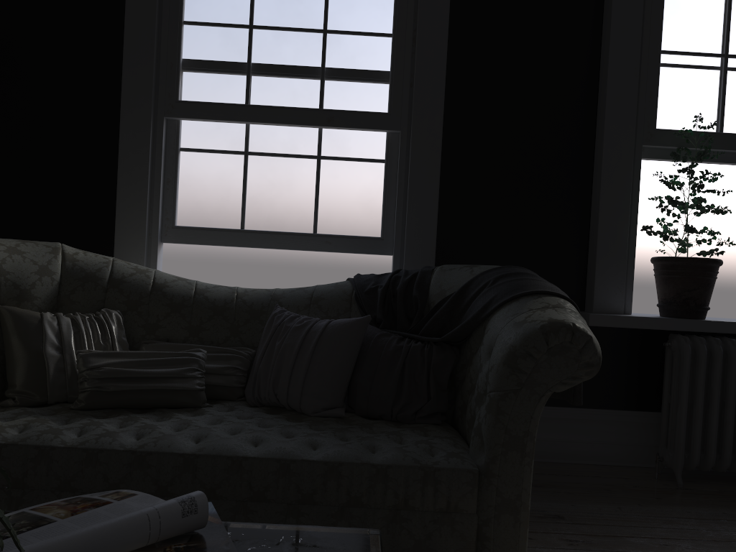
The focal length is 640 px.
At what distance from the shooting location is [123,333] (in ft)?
9.73

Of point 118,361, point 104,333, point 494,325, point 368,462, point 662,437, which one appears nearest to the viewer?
point 368,462

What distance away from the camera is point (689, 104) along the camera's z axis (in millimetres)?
3731

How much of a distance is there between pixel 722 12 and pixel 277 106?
8.70ft

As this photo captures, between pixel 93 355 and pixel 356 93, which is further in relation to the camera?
pixel 356 93

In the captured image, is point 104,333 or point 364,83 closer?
point 104,333

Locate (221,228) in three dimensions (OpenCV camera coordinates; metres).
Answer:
(-0.86, -0.35, 3.74)

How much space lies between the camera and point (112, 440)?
2218mm

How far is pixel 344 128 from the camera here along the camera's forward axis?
369 cm

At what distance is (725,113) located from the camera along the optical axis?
147 inches

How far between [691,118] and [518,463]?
8.63 feet

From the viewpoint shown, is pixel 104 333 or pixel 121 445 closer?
pixel 121 445

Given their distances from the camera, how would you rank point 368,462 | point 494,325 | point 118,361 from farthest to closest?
1. point 118,361
2. point 494,325
3. point 368,462

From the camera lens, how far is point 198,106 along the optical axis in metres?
3.66

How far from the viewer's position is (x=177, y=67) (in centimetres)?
366

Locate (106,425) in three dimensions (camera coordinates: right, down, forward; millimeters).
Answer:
(-971, 508, 2362)

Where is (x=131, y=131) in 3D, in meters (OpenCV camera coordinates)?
(-1.35, -0.90, 3.63)

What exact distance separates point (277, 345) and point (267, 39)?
1906 mm

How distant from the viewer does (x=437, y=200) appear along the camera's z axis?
367 centimetres

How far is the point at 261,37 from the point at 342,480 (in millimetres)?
2652

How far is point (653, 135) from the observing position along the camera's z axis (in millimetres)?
3704

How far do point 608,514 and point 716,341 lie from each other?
121cm

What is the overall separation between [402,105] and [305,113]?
56 centimetres
